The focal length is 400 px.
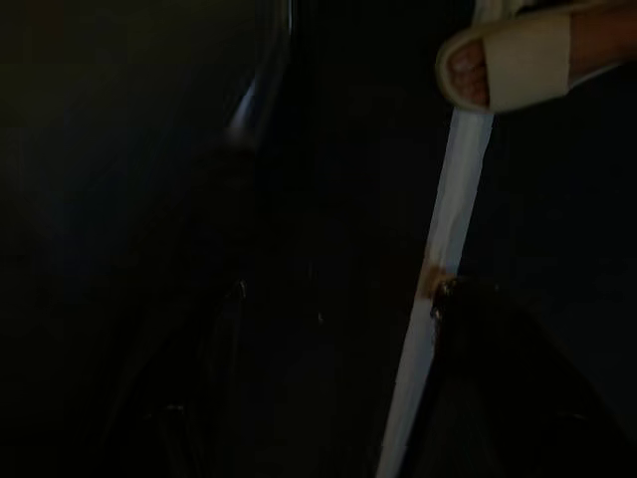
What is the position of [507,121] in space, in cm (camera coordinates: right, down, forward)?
(25.4, -15.3, 54.5)

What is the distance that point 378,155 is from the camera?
1.858ft

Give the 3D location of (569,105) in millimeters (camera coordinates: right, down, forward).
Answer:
(331, -171, 531)

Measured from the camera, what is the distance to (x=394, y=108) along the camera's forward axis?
0.551 metres

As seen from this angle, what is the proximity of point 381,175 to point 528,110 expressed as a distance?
214 millimetres

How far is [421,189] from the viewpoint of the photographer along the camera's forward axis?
535mm

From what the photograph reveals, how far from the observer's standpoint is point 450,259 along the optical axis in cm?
56.9

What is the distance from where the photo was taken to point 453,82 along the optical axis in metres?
0.497

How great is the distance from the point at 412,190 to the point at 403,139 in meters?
0.079

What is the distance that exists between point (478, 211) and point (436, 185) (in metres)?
0.082

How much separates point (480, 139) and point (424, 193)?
0.108m

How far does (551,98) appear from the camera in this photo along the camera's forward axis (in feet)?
1.579

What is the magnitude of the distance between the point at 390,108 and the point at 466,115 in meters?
0.101

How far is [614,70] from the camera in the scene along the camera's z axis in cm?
51.9

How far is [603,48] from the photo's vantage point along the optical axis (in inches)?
17.78

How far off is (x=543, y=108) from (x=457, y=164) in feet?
0.455

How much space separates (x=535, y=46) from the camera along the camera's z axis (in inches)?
18.05

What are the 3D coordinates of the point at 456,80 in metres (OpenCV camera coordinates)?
(0.168, -0.190, 0.494)
